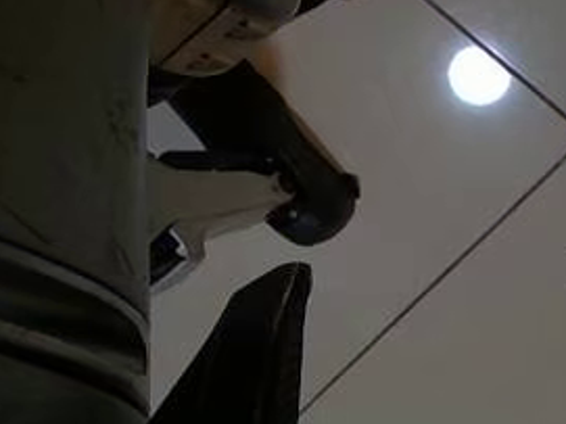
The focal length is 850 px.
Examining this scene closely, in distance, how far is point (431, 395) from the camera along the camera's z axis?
0.698 metres

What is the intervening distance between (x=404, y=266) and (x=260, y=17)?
1.449 feet

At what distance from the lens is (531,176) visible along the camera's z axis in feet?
1.940

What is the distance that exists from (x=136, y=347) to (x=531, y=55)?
0.474 metres

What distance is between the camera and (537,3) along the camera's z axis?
521 mm

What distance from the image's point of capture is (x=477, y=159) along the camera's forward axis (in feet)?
1.938

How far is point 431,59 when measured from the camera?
0.568 meters

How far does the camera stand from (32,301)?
0.107 metres

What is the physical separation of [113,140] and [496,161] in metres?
0.487

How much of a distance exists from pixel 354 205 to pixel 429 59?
0.402ft

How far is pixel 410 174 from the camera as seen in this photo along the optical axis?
0.605m

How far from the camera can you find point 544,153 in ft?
1.893

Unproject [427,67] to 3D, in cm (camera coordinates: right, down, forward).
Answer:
(10.0, -10.0, 57.1)

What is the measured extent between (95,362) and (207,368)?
0.026 metres

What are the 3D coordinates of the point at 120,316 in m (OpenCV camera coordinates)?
(-0.021, 0.013, 0.113)

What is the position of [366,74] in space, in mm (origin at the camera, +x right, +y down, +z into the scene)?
(60, -98, 591)

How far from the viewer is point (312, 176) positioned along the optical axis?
603mm
